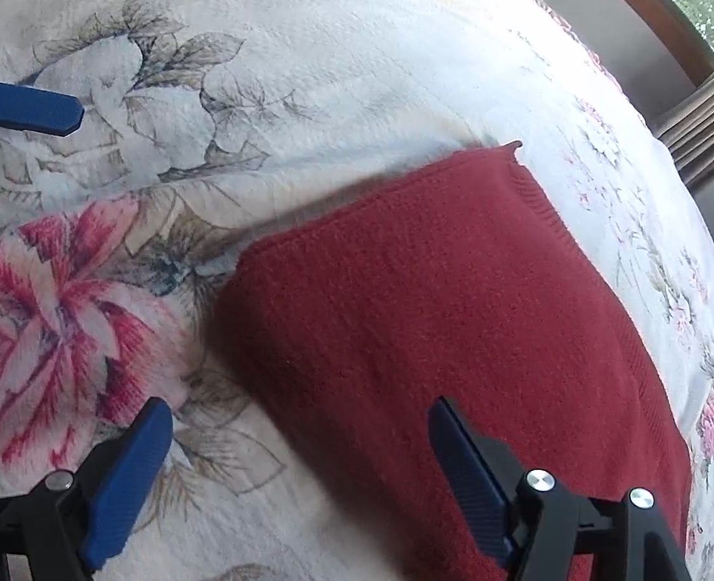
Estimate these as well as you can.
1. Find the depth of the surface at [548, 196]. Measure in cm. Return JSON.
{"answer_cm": 33.7}
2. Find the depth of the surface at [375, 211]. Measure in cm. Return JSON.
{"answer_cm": 18.0}
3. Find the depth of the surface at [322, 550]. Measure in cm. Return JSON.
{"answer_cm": 13.8}
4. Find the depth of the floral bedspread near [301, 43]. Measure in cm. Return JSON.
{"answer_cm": 23.9}
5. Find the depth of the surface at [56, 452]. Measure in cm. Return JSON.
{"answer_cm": 10.5}
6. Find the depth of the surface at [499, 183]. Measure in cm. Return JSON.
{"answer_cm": 25.1}
